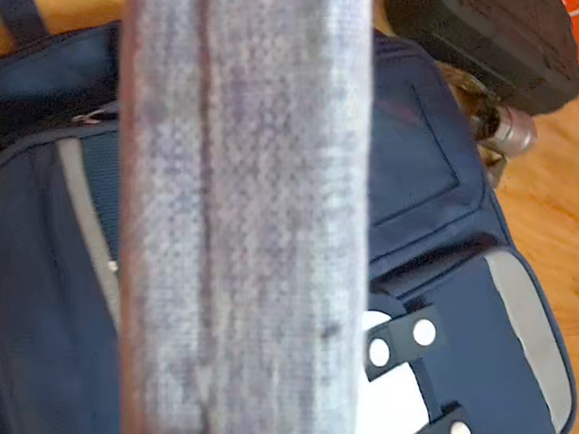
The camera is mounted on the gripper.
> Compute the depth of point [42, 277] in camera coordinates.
around 22.1 centimeters
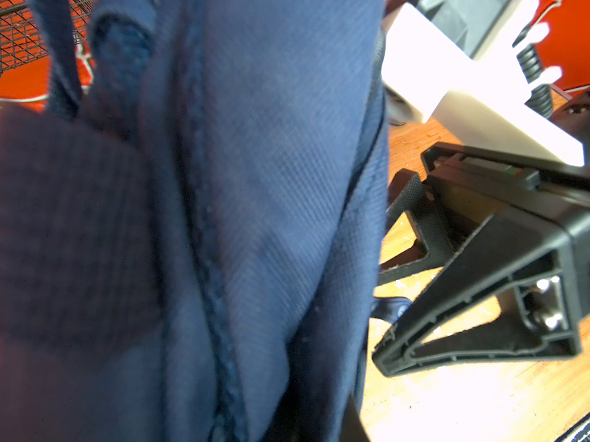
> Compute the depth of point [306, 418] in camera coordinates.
around 6.3 centimeters
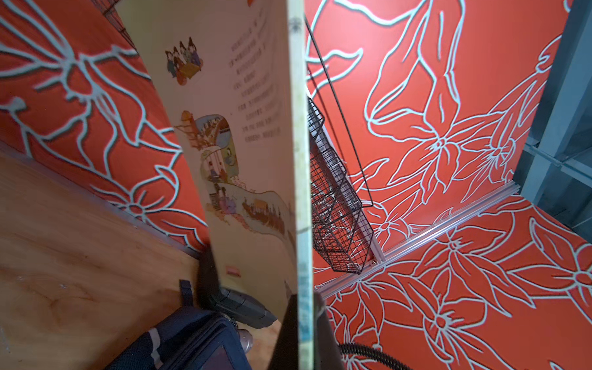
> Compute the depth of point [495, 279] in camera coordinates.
around 67.2 centimeters
